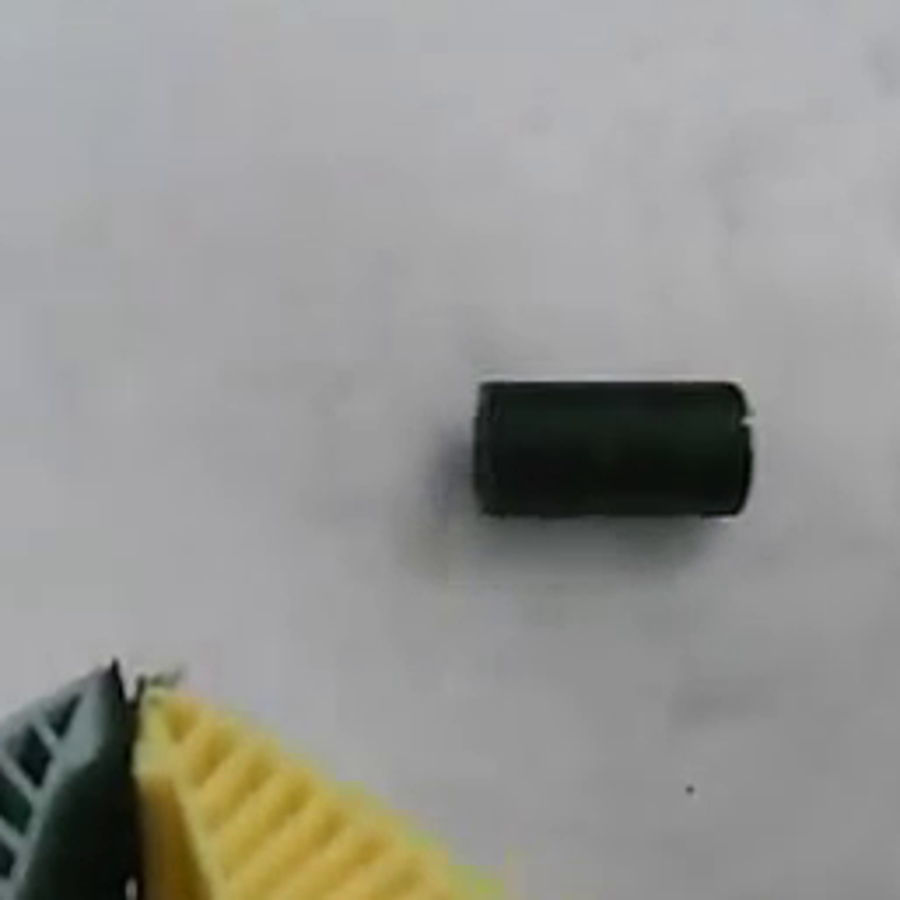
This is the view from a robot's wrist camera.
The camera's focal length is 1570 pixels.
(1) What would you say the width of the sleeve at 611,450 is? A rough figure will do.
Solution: Around 2cm across.
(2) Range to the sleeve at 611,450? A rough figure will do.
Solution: Its depth is about 22cm.
